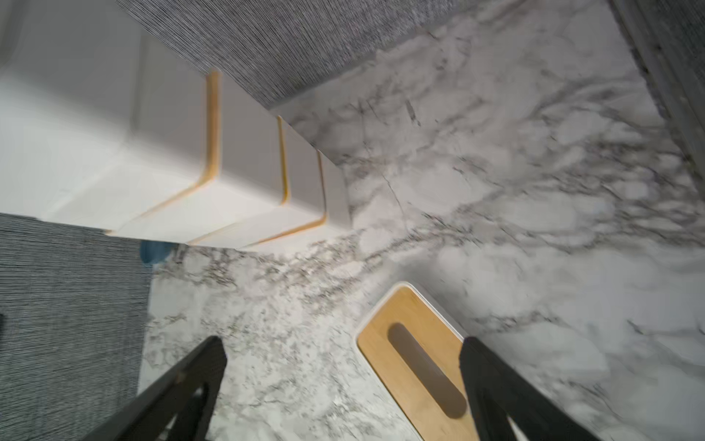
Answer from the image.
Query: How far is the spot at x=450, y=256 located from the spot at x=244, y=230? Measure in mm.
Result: 313 millimeters
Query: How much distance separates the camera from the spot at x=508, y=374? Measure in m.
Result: 0.073 meters
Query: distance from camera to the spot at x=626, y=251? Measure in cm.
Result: 28.9 centimeters
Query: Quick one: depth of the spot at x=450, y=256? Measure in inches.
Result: 14.7 inches
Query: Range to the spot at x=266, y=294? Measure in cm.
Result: 51.4 centimeters
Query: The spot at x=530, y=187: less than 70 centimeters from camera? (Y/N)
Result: Y
